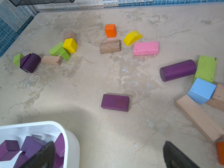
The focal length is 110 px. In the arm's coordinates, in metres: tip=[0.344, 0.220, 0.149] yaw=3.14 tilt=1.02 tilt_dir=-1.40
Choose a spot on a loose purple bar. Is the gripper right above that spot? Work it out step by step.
Loose purple bar: at (114, 102)
Where the gripper would land: (128, 153)
Offset right in the image ≈ -0.020 m
Offset up in the image ≈ 0.090 m
Image right, in the arm's axes = (cos(yaw), sin(yaw)) = (cos(3.14), sin(3.14)) = (-1.000, 0.002)
Image up, in the arm's axes = (-sin(yaw), cos(yaw)) = (-0.002, -1.000)
Move = offset right * image right + offset up * image up = -0.020 * (-1.000, 0.002) + 0.090 * (-0.002, -1.000) = (0.020, -0.090) m
Target = tip + move = (0.344, 0.220) + (0.020, -0.090) = (0.364, 0.130) m
Distance to move = sqrt(0.020^2 + (-0.090)^2) = 0.092 m
Lined up (within 0.02 m)? 0.092 >= 0.02, so no
